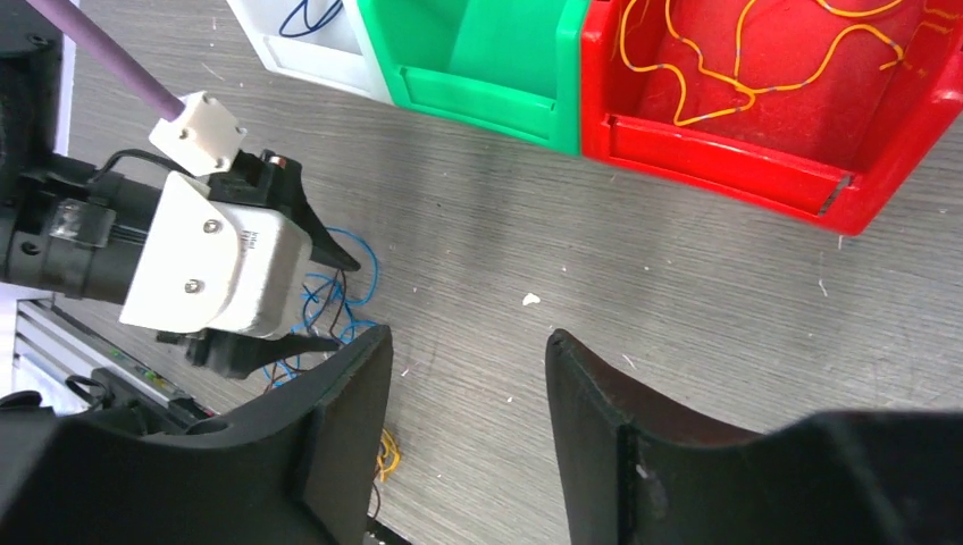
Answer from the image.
Question: Compute the distance along the gripper's forward axis from the finger tips to the red plastic bin at <827, 135>. In millimetres, please. Reply in plain English.
Answer: The approach-axis offset between the TCP and the red plastic bin at <827, 135> is 104 mm.

Question: Is the white bin at <326, 57> rightward of where the gripper currently is? Reply YES or NO.
Answer: NO

Question: You're trying to reach the red plastic bin at <827, 135>. Move left or right? Reply in plain English.
Answer: In the photo, the red plastic bin at <827, 135> is found to the right of the gripper.

Question: Going 340 mm along the direction the fingers point: short of the white bin at <326, 57> still? Reply YES or NO.
Answer: NO

Question: Estimate the straight-line distance from the gripper tips to the green bin at <479, 63>. In millimetres, please. Reply in plain English.
Answer: The green bin at <479, 63> is located 209 mm from the end effector's fingertips.

